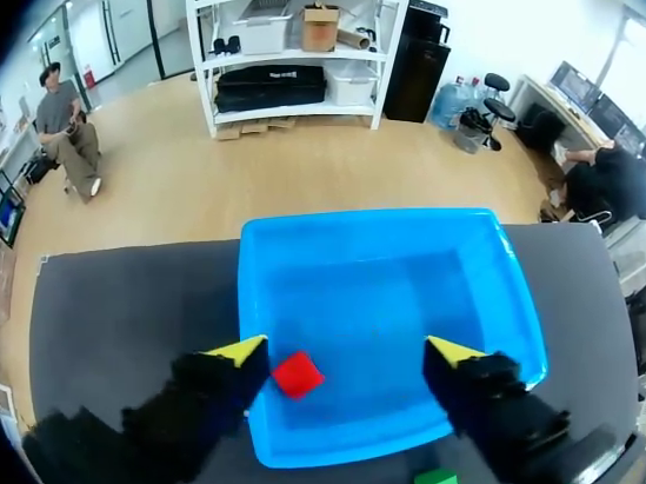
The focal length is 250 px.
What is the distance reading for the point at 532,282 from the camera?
0.237m

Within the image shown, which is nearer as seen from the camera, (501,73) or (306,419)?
(306,419)

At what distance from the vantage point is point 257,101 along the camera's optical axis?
1.312 m

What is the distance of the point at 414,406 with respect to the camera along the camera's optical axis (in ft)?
0.551

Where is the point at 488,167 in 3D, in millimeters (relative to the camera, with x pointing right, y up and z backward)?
(1212, 564, -1476)

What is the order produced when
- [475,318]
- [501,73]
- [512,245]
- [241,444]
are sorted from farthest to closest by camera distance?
[501,73] → [512,245] → [475,318] → [241,444]

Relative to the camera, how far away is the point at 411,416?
6.05 inches

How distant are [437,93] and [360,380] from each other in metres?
2.006

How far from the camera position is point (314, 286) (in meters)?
0.222

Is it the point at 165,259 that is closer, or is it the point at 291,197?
the point at 165,259

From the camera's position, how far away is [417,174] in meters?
1.352

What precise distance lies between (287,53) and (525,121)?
89.39 inches

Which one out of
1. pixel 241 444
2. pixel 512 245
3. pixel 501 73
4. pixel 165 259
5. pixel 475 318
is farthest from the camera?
pixel 501 73

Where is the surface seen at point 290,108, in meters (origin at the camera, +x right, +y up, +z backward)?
(-0.220, 0.827, -1.381)

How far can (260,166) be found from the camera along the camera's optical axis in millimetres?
1326

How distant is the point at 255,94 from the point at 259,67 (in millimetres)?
266

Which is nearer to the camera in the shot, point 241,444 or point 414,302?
point 241,444

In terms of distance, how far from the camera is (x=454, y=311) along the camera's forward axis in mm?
215

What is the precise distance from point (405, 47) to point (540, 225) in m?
1.472

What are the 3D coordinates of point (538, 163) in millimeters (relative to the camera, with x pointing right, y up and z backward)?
(2059, 797, -1632)

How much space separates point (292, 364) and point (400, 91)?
1.756 meters

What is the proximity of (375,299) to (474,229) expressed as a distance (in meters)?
0.120

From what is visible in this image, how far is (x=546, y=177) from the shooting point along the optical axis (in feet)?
5.073
